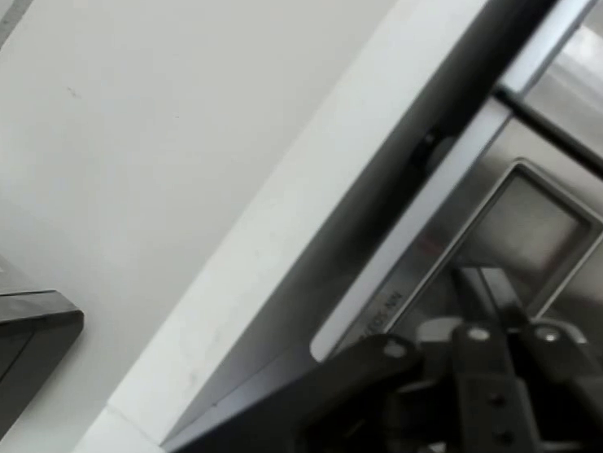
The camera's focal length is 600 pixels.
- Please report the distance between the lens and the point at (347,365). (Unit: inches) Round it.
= 4
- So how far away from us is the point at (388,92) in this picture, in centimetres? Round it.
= 15
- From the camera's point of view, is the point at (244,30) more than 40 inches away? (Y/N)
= N
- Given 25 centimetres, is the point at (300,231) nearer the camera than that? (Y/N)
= Y
